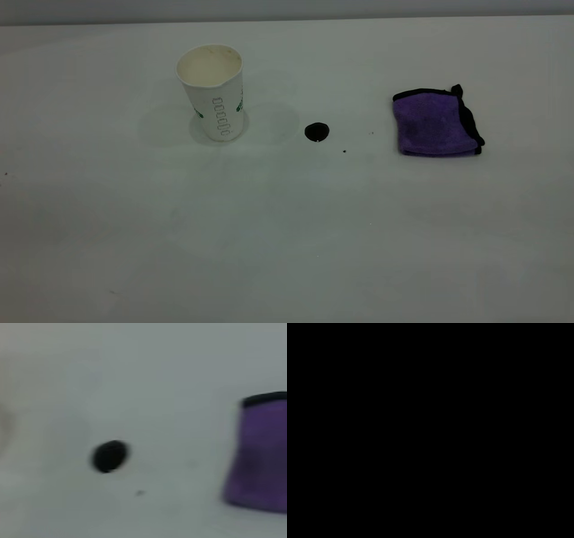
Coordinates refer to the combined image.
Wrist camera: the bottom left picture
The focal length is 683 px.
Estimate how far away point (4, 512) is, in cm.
45.0
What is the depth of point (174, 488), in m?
0.432
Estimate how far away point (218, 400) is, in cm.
46.5
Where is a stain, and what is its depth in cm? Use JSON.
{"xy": [110, 456], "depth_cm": 45.6}
